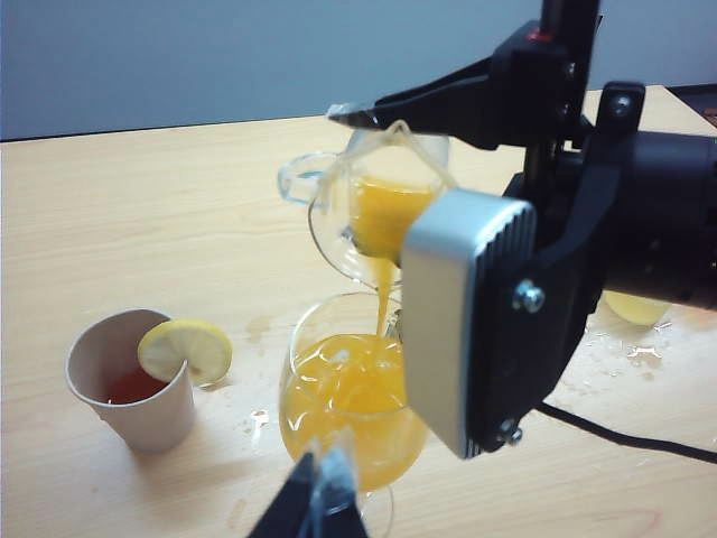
The camera is separated from pixel (555, 393) by 442 millimeters.
From the camera's viewpoint, the closer of the goblet seen at (353, 387) and the lemon slice seen at (185, 349) is the goblet.
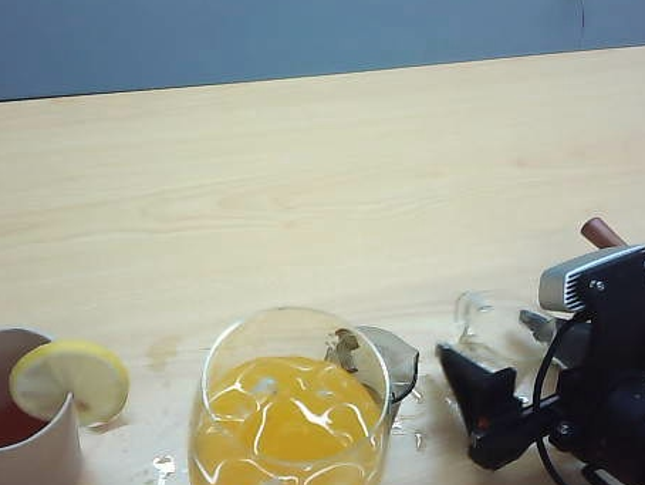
The camera is separated from the lemon slice seen at (70, 381) by 323 millimeters.
From the camera's viewpoint, the closer of the cup seen at (492, 324) and the goblet seen at (290, 427) is the goblet.
